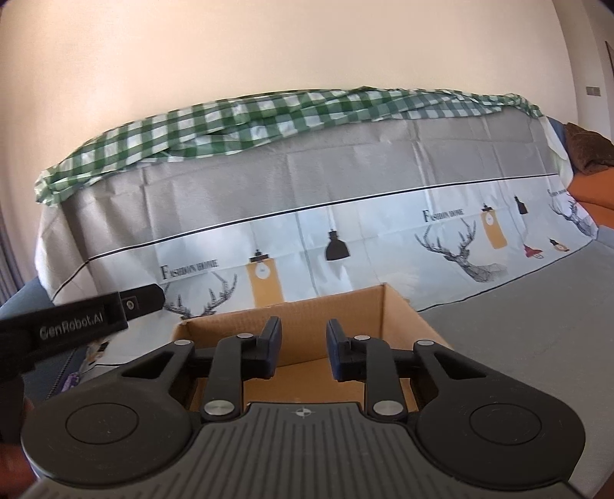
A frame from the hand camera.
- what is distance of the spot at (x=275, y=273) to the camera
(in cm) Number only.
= 59.8
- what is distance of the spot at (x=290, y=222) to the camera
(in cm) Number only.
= 60.5
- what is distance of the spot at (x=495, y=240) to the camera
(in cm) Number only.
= 64.1
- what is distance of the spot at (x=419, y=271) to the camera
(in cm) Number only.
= 60.5
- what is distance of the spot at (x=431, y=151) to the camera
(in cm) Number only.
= 65.0
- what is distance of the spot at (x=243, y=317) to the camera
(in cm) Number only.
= 34.6
